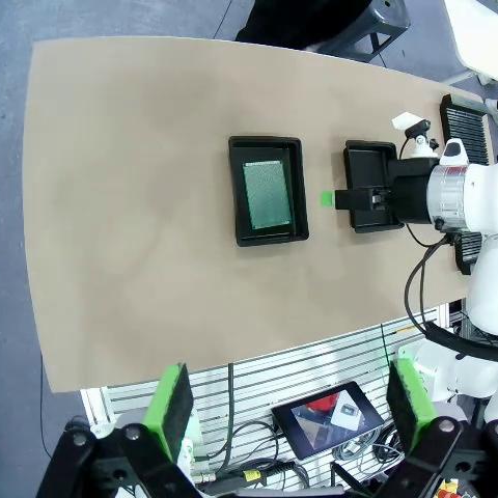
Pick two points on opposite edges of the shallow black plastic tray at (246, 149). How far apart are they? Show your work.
Real span ~ 12.7 cm
Opposite edges: (234, 191), (303, 186)
Apparent span = sqrt((303 - 234)**2 + (191 - 186)**2) = 69 px
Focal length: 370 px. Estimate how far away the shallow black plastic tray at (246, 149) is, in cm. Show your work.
Depth = focal length * real span / apparent span = 370 * 12.7 / 69 = 68.1 cm
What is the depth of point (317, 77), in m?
0.719
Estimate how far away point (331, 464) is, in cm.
85.9
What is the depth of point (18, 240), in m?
1.147
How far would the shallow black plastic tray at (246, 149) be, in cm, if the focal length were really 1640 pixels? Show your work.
Depth = focal length * real span / apparent span = 1640 * 12.7 / 69 = 301.9 cm
